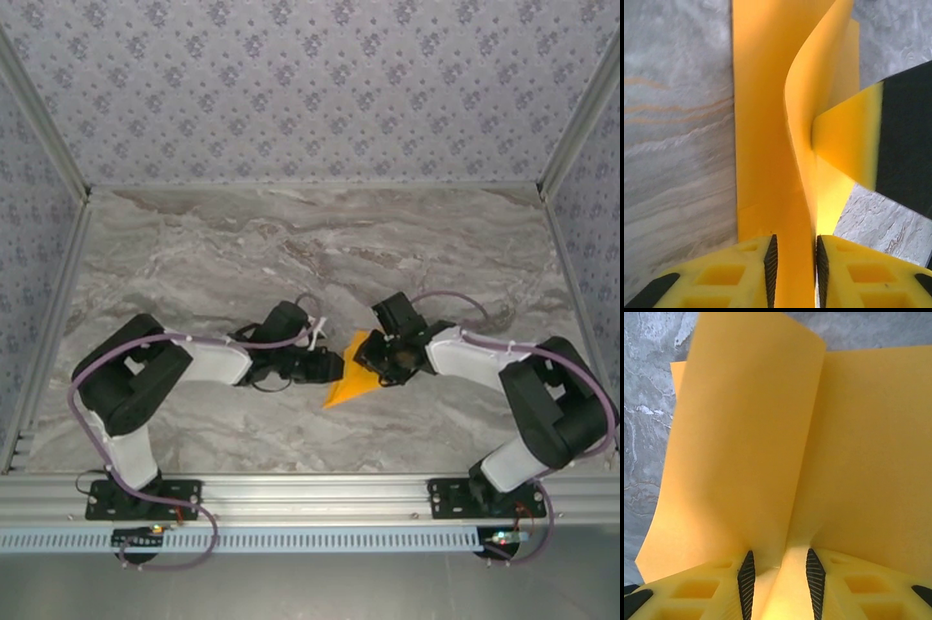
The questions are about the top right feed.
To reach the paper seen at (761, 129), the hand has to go left.
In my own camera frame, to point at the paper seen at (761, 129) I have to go up.
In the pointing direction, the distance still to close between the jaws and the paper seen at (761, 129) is three centimetres.
